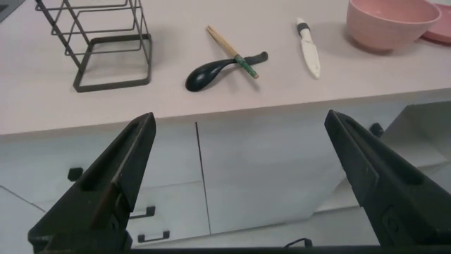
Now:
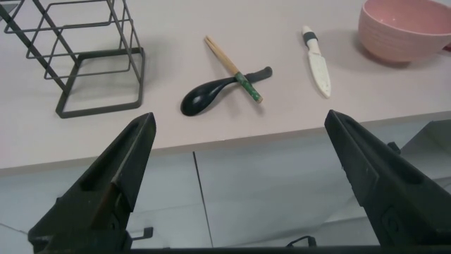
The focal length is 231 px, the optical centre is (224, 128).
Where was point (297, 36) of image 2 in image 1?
[291, 27]
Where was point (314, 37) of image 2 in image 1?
[307, 27]
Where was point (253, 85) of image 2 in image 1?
[251, 65]
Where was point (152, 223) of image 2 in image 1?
[155, 201]
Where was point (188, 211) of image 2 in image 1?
[189, 189]
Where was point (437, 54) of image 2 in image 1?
[416, 43]
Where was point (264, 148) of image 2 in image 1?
[260, 123]
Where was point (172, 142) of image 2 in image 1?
[178, 112]
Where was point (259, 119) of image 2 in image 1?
[256, 94]
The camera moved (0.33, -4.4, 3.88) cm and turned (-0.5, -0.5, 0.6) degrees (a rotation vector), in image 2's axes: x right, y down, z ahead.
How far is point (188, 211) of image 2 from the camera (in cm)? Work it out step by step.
In image 1: (189, 189)
Lens distortion: small
Corrected for the turn = (189, 189) rotated by (0.5, 0.5, -0.6) degrees = (192, 187)
Disparity in y = 187 - 211 = -24 px
Pixels from centre = 187 - 128 = 59 px
Depth = (focal length × move down - pixels from centre × move ahead) / disparity = (231 × (-4.4) - 59 × 3.88) / (-24) = (-1016.4 - 228.92) / (-24) = -1245.32 / (-24) = 51.9 cm
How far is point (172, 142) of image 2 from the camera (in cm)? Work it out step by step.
In image 1: (178, 112)
Lens distortion: small
Corrected for the turn = (178, 112) rotated by (0.5, 0.5, -0.6) degrees = (180, 110)
Disparity in y = 110 - 142 = -32 px
Pixels from centre = 110 - 128 = -18 px
Depth = (focal length × move down - pixels from centre × move ahead) / disparity = (231 × (-4.4) - (-18) × 3.88) / (-32) = (-1016.4 - (-69.84)) / (-32) = -946.56 / (-32) = 29.6 cm
